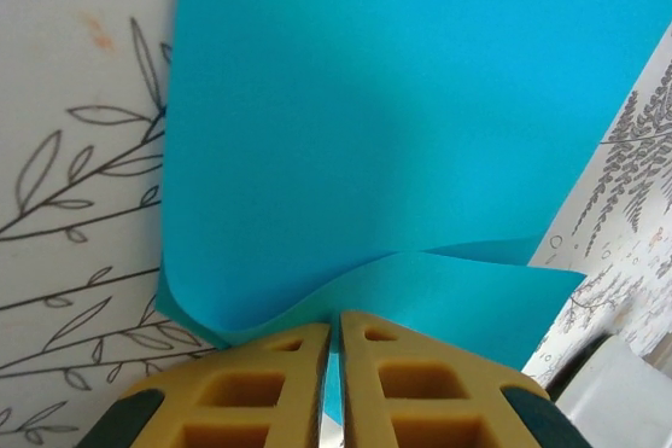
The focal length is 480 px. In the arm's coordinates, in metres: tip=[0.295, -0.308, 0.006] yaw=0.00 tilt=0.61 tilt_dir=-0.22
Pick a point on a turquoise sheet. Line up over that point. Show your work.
Turquoise sheet: pixel (412, 50)
Going straight down, the gripper lands at: (327, 334)
Gap right in the image: about 0.015 m
Gap up in the image: about 0.055 m
Image right, in the arm's axes = (cos(yaw), sin(yaw)) = (cos(0.00), sin(0.00)) = (1.000, 0.000)
Image up, in the arm's axes = (-sin(yaw), cos(yaw)) = (0.000, 1.000)
Move = gap right * image right + gap up * image up = 0.015 * (1.000, 0.000) + 0.055 * (0.000, 1.000) = (0.015, 0.055) m
Goal = tip + move = (0.295, -0.308) + (0.015, 0.055) = (0.310, -0.253) m
Distance to move = sqrt(0.015^2 + 0.055^2) = 0.057 m
Already lined up (within 0.02 m)? 0.057 >= 0.02, so no
